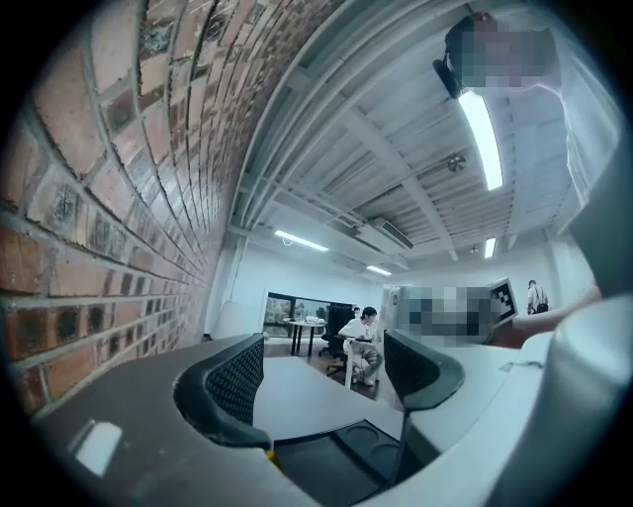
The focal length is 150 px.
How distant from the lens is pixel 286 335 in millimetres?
3704

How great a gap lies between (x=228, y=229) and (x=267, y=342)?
284.4cm

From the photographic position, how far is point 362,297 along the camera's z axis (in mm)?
4935

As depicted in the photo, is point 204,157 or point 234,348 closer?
point 234,348

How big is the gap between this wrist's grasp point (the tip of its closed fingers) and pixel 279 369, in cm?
88.4

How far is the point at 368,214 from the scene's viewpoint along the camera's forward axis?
274.8 cm

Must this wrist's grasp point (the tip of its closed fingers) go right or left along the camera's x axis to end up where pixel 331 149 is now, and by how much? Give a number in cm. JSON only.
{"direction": "right", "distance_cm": 16.2}

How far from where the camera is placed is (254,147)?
161.9cm

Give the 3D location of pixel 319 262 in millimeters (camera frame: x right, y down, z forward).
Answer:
(52, 220, 4122)

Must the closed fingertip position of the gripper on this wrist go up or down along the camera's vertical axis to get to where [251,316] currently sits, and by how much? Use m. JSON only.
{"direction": "down", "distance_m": 0.211}

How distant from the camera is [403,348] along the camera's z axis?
2.57 inches

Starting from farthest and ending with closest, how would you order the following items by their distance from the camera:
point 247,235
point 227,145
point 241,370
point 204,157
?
point 247,235, point 227,145, point 204,157, point 241,370

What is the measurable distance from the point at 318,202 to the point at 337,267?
8.237ft

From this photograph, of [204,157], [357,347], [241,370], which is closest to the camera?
[241,370]

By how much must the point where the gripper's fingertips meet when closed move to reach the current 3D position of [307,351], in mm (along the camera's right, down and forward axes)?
(-259, 2149, 2979)

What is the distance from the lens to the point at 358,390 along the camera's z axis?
1541 millimetres

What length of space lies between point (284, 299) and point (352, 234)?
241.3cm

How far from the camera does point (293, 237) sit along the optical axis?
284.8 cm

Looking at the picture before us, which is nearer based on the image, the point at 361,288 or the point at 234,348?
the point at 234,348

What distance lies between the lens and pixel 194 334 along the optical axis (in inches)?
49.03

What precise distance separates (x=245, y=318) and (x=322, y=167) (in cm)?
203.7

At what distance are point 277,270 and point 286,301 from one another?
2.849ft

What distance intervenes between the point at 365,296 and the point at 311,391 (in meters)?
4.849

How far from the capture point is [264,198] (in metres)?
2.212

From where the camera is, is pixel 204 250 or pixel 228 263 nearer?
pixel 204 250

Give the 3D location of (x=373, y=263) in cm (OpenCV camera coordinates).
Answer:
(177.0, 28.6, 463.2)

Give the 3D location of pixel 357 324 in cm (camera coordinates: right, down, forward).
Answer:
(58.1, 102.4, 205.9)
